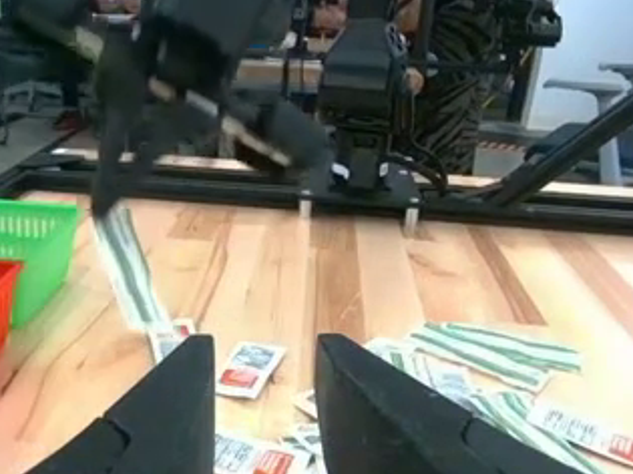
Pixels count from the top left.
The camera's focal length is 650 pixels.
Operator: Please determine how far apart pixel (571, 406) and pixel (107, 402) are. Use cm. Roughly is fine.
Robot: 27 cm
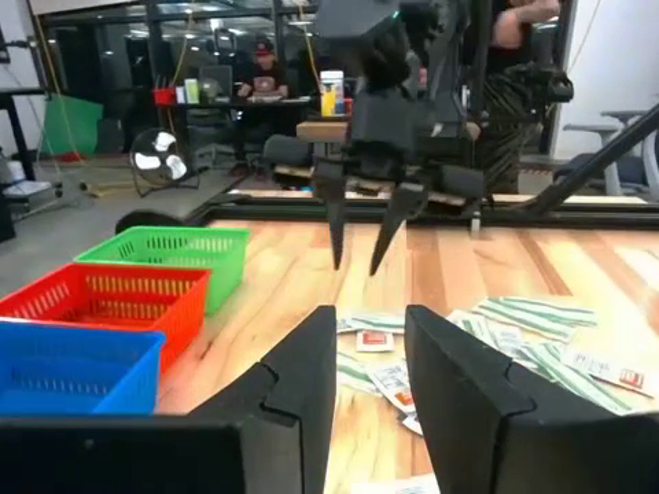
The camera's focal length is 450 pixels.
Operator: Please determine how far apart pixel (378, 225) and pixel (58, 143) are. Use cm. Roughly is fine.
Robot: 475 cm
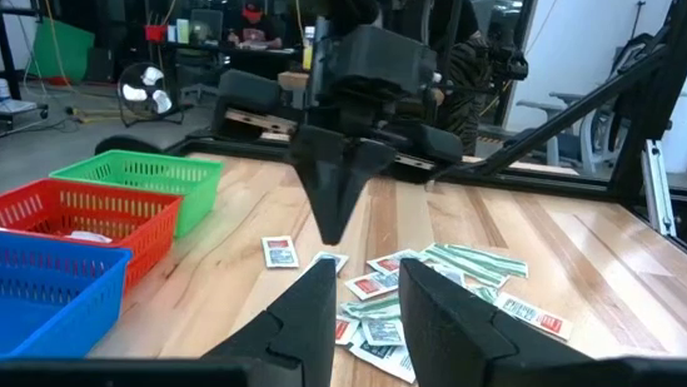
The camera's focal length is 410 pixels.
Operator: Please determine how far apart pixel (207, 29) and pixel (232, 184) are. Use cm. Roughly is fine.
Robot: 366 cm
